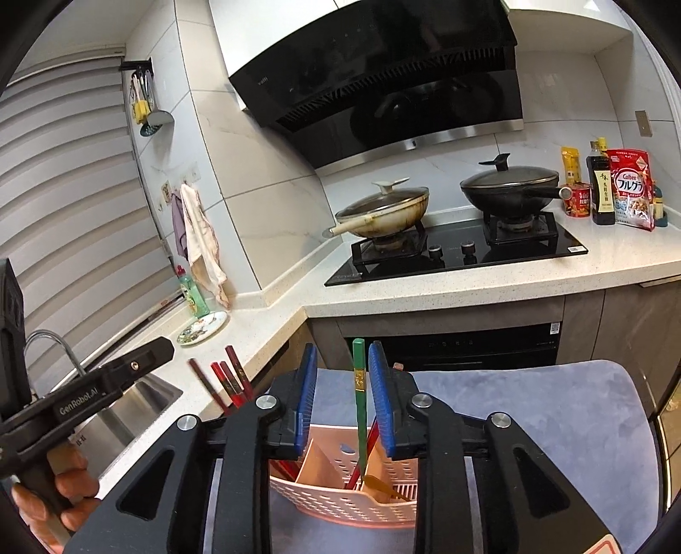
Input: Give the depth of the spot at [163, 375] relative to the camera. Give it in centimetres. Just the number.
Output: 59
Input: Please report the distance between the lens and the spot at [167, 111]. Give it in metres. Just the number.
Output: 0.60
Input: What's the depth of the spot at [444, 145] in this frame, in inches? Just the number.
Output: 34
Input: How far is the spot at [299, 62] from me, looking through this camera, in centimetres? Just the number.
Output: 58
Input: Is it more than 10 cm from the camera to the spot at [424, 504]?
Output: Nope
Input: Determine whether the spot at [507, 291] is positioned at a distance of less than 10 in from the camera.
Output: Nope
